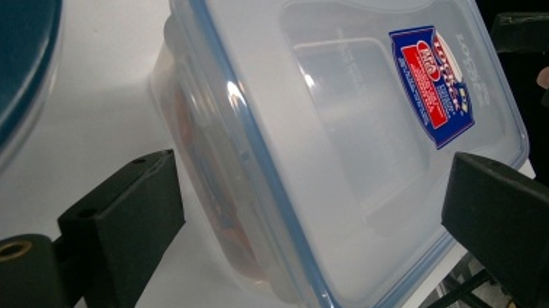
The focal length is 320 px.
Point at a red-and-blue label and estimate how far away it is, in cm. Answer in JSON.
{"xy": [427, 67], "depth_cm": 13.5}
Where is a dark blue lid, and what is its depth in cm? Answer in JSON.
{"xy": [21, 21], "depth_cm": 5.8}
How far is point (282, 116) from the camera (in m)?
0.09
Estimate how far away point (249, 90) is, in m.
0.08
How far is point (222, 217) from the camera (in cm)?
11.9
